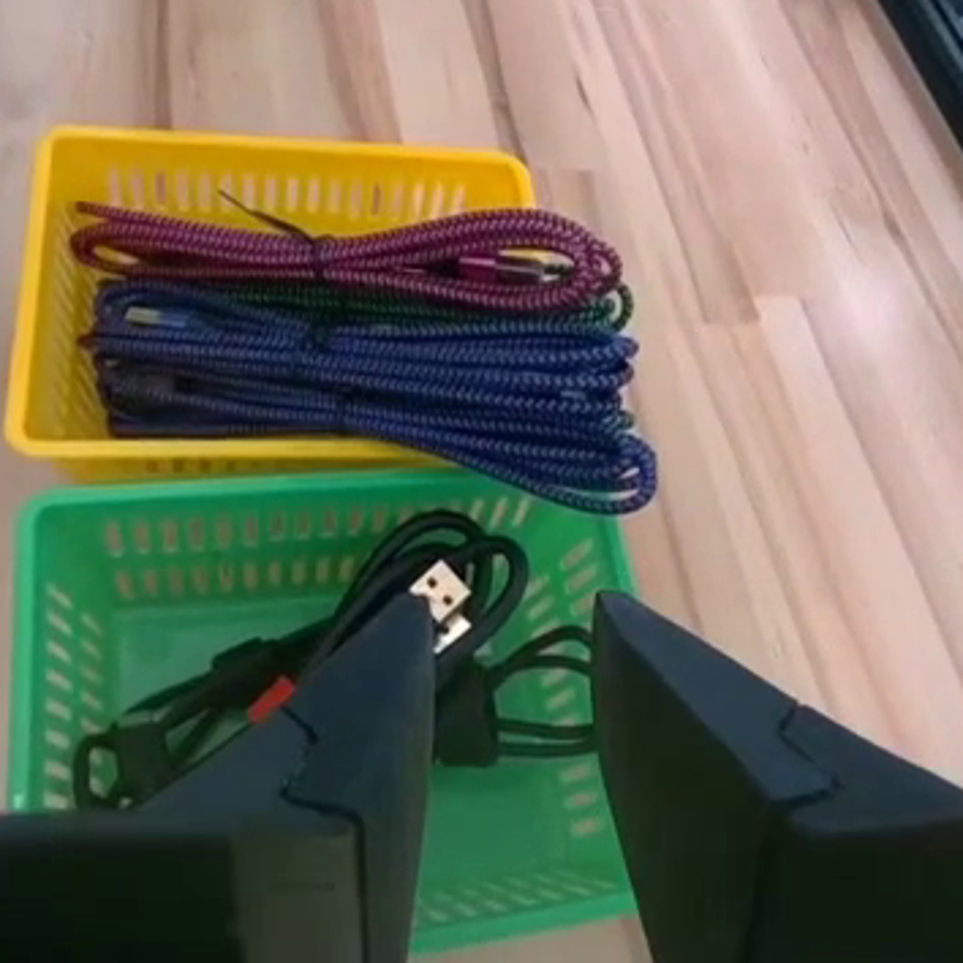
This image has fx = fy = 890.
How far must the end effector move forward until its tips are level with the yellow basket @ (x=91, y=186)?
7.5 inches
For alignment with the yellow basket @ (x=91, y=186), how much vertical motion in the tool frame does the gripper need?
1.8 inches up
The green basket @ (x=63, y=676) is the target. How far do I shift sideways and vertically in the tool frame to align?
3.9 inches to the left, 2.5 inches down
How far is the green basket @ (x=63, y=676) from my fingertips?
5.7 inches
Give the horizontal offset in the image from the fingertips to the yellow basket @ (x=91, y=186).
4.6 inches to the left
